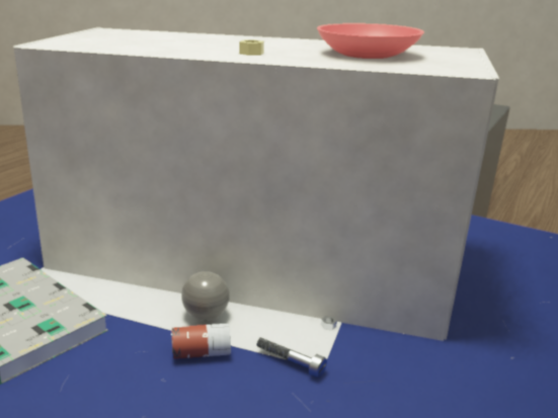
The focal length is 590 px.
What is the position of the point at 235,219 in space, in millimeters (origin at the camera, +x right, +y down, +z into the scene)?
(-50, 12, 674)

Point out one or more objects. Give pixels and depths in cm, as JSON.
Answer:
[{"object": "bolt", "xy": [296, 357], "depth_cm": 60.4}, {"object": "battery", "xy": [201, 341], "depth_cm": 60.1}, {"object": "nut", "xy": [251, 48], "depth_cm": 63.9}, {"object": "book", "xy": [13, 318], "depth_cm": 62.6}]

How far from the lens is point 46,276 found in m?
0.711

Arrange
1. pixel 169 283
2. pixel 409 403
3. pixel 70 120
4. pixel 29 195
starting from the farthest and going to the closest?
pixel 29 195 → pixel 169 283 → pixel 70 120 → pixel 409 403

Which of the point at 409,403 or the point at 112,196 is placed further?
the point at 112,196

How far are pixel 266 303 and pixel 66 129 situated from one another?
0.318 m

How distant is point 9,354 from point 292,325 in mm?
309

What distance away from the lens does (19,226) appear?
2.906 ft

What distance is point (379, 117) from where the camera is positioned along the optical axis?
1.947 feet

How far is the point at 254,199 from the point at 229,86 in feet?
0.422

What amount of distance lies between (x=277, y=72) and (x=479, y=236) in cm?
49.0

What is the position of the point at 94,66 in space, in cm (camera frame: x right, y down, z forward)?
(-20.5, -15.9, 64.0)

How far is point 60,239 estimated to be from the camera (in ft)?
2.441

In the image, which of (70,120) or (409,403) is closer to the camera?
(409,403)

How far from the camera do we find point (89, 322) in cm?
62.8

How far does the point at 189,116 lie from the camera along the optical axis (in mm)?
638

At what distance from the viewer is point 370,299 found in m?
0.673

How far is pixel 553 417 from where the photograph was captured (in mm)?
571
